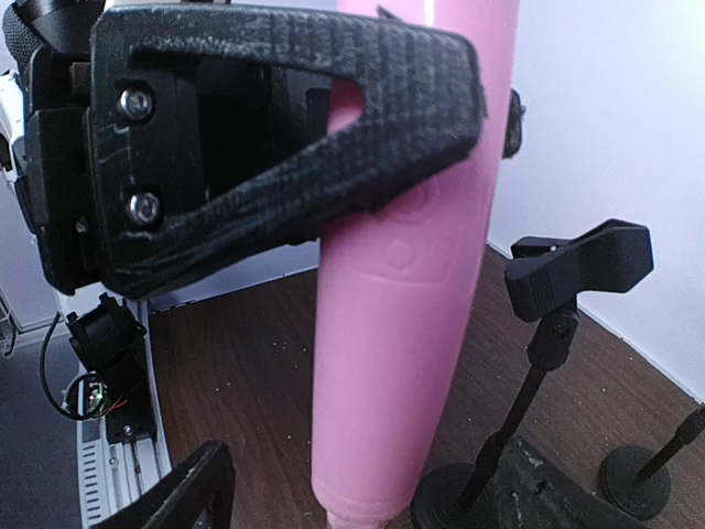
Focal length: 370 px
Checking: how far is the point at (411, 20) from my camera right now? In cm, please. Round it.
about 5 centimetres
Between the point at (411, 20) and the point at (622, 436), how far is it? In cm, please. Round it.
about 56 centimetres
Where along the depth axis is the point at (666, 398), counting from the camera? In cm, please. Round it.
about 43 centimetres
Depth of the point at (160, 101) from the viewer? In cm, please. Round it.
about 6 centimetres
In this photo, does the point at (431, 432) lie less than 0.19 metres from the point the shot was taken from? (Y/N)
Y
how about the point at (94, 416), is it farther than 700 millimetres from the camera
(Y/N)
N
